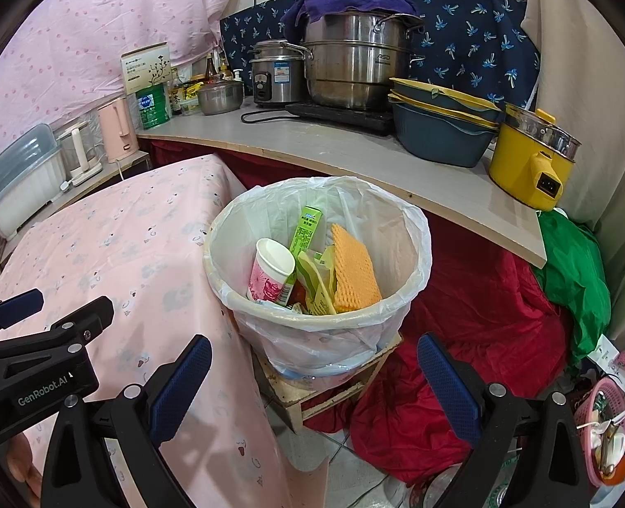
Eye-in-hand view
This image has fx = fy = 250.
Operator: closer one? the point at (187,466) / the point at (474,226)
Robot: the point at (187,466)
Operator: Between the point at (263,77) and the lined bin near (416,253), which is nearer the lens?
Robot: the lined bin near (416,253)
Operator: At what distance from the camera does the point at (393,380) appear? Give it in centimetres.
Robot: 66.1 centimetres
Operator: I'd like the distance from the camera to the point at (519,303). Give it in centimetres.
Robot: 35.7 centimetres
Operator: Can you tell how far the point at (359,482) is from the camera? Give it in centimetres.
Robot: 56.7 centimetres
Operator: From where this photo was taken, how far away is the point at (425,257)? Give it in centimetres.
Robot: 23.5 centimetres
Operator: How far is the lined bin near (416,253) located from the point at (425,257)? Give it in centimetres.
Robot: 2.4 centimetres
